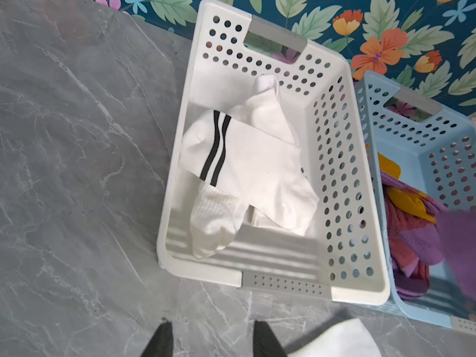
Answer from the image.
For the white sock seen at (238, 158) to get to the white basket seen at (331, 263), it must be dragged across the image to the right.
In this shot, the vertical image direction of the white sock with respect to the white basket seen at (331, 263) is up.
